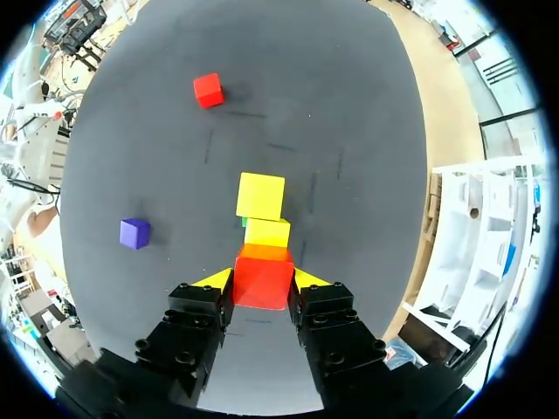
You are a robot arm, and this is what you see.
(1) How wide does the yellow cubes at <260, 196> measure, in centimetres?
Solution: approximately 3.0 cm
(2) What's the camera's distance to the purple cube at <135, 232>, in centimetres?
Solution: approximately 17.4 cm
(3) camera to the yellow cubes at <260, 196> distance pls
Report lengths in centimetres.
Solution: approximately 12.4 cm
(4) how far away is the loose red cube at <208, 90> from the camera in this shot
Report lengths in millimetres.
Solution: approximately 175 mm
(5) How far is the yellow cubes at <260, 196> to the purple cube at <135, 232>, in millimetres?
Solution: approximately 163 mm
